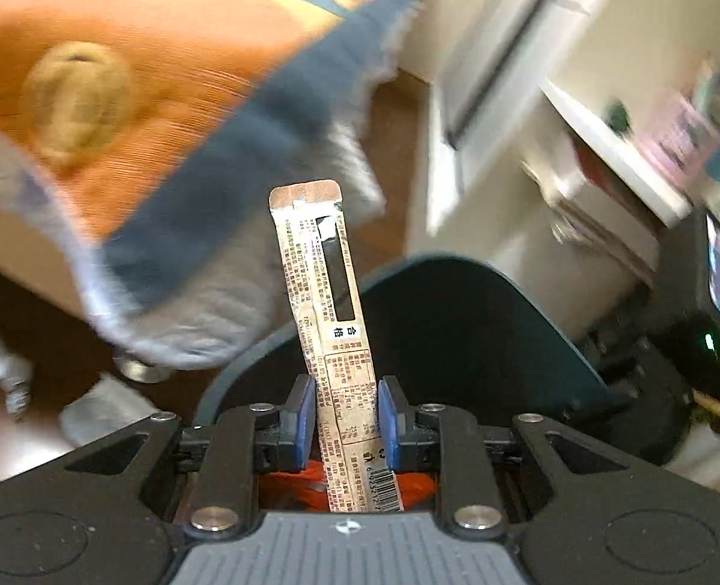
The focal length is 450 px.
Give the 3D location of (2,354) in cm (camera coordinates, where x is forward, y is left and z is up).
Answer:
(38.8, 40.4, -7.4)

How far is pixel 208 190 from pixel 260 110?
0.048 metres

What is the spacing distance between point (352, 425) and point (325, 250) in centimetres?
5.3

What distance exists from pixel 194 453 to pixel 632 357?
0.854ft

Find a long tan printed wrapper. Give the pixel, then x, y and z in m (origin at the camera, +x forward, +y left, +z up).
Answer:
(325,287), at (0.134, 0.010, 0.002)

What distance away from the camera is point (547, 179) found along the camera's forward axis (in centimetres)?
46.6

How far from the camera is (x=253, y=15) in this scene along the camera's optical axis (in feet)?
0.765

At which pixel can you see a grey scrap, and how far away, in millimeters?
(105, 407), 436 millimeters

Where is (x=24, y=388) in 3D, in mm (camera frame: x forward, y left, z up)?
(393, 372, -111)

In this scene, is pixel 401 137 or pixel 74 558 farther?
pixel 401 137

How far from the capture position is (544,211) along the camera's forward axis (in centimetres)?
51.0

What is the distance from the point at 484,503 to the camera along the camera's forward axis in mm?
65

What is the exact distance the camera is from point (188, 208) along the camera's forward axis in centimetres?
20.1

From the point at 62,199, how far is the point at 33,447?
1.067 ft

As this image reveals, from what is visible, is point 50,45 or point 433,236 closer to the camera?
point 50,45

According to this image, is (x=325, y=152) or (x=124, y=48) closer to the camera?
(x=124, y=48)

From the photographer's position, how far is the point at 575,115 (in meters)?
0.418

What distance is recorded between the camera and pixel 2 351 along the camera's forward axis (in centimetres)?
39.3

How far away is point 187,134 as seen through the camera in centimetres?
19.5

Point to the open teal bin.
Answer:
(472, 323)
